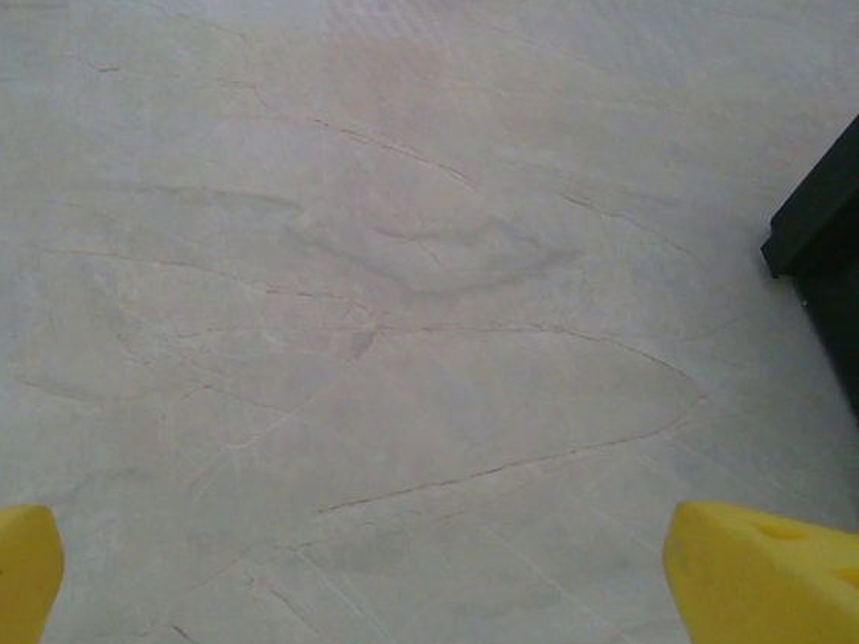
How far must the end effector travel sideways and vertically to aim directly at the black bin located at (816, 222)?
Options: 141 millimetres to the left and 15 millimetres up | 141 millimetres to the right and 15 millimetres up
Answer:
141 millimetres to the right and 15 millimetres up
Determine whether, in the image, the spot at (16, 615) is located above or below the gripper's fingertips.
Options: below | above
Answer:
below
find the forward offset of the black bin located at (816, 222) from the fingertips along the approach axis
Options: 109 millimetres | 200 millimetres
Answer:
109 millimetres
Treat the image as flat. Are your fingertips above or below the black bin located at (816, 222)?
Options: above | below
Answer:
below
